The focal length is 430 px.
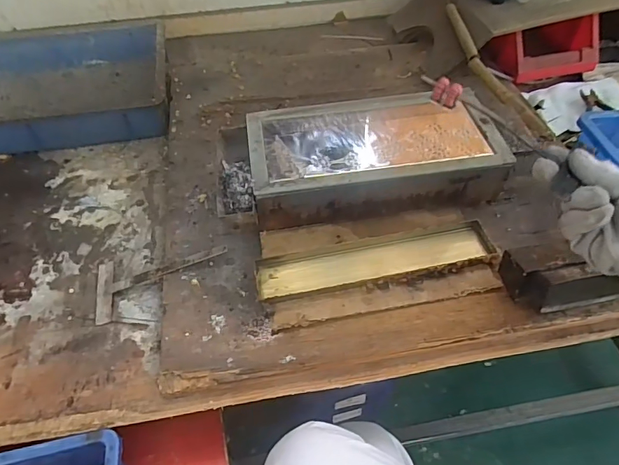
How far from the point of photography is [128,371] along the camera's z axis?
1.629ft

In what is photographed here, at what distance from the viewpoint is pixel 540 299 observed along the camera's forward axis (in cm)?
48.8

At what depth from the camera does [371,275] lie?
1.727 feet

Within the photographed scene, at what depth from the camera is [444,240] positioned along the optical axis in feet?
1.845

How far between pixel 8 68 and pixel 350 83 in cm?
69.0

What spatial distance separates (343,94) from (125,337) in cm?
53.9

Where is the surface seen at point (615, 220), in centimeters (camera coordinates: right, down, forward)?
(25.9, -1.0, 36.7)

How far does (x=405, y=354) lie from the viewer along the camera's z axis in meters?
0.487

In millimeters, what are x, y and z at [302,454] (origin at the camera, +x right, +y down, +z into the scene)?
(-7, 224, 437)

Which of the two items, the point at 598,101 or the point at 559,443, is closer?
the point at 598,101

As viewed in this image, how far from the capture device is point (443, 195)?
0.568 metres

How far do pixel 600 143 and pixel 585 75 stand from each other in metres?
0.336

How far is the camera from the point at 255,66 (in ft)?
2.829

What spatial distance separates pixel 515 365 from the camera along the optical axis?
1.265m

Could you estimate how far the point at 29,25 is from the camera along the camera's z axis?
0.913 meters

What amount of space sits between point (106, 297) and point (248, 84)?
46.7 cm

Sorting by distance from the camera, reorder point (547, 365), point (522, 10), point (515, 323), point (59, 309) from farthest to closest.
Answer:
point (547, 365) → point (522, 10) → point (59, 309) → point (515, 323)

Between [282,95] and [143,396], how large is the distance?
0.549 metres

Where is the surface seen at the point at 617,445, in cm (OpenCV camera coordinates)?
(72.0, 49.9, 101.4)

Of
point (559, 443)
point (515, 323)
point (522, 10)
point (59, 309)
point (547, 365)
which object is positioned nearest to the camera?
point (515, 323)

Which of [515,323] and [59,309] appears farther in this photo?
[59,309]

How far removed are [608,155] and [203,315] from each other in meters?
0.552

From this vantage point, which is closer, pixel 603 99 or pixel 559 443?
pixel 603 99
